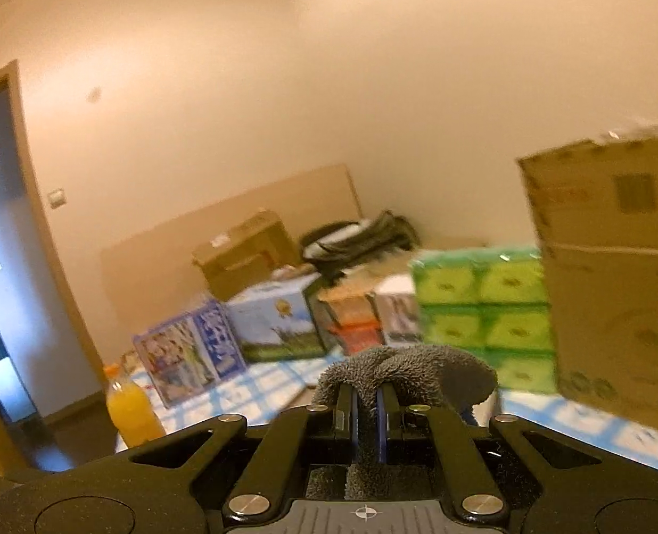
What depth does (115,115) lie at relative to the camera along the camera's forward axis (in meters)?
1.687

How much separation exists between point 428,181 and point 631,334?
4.049ft

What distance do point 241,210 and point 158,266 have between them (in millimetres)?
483

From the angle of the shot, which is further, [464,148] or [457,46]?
[464,148]

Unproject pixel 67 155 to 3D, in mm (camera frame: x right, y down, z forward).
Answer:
(-1302, -570, 1609)

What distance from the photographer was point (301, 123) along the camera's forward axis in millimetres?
2038

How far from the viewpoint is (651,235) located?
33.6cm

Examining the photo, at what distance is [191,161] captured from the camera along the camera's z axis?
1.849 m

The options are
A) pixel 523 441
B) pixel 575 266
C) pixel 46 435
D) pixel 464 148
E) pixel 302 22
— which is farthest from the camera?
pixel 46 435

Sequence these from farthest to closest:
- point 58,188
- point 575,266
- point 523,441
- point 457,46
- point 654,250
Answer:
point 58,188
point 457,46
point 575,266
point 654,250
point 523,441

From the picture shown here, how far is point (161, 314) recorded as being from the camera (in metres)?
1.772

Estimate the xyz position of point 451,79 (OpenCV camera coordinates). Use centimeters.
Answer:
(40.7, -65.5, 122.1)

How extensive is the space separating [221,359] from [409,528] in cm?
113.8

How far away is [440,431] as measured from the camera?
7.8cm

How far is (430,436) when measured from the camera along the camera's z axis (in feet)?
0.258

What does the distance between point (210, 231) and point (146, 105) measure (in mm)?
743

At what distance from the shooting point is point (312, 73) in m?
2.019

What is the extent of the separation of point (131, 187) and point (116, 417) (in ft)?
4.679

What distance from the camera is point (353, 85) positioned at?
1.754 metres

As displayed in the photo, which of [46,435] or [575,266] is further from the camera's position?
[46,435]

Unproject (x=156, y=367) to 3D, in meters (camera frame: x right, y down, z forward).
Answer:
(-0.492, 0.274, 1.029)

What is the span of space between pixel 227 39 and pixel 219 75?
0.230m

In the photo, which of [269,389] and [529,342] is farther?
[269,389]
